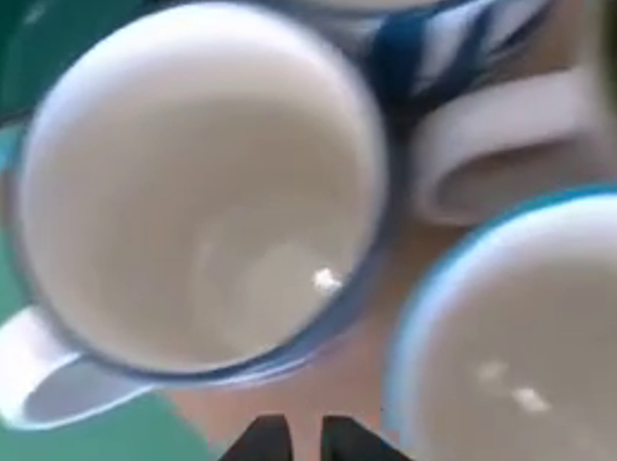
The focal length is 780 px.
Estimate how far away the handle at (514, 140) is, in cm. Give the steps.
Actual size ≈ 4.5 cm
Edges: (414, 184), (589, 109)
Size in pixels = √((589 − 414)² + (184 − 109)²) = 190 px
Distance = focal length × actual size ÷ size in pixels = 780 × 4.5 ÷ 190 = 18.5 cm
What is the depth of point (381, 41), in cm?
17.2
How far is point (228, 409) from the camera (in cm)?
27.0
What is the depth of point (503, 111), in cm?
18.2
